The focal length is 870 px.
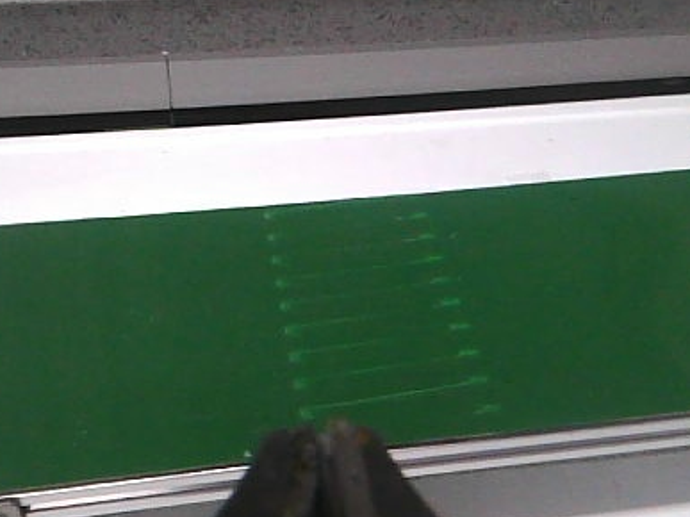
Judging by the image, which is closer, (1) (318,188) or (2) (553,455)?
(2) (553,455)

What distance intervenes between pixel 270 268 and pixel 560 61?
0.315 metres

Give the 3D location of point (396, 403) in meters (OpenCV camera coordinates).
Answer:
(0.021, 0.058, 0.350)

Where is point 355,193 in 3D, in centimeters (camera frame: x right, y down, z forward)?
(0.7, -4.1, 54.8)

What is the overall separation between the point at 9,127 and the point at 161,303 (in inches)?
10.31

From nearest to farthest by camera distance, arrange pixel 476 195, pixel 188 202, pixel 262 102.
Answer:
pixel 476 195
pixel 188 202
pixel 262 102

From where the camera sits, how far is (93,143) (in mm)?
570

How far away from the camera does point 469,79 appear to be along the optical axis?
613mm

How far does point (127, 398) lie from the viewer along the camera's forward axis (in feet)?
1.130

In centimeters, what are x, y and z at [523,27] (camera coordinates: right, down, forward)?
(11.5, -14.9, 57.7)

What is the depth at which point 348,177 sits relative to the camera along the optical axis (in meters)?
0.559

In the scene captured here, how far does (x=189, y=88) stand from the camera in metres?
0.577

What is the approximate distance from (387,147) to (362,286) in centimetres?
20.8

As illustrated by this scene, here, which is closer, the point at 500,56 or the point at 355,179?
the point at 355,179

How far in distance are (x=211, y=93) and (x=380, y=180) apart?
0.130 m

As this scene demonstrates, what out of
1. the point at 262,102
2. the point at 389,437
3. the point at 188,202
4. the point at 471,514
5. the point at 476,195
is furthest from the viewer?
the point at 262,102

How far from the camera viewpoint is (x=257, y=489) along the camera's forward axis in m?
0.095

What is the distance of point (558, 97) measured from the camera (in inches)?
25.06

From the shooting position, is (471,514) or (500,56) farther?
(500,56)

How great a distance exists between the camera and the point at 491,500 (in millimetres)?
398

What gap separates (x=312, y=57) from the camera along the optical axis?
57.5 centimetres

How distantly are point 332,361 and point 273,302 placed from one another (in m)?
0.042
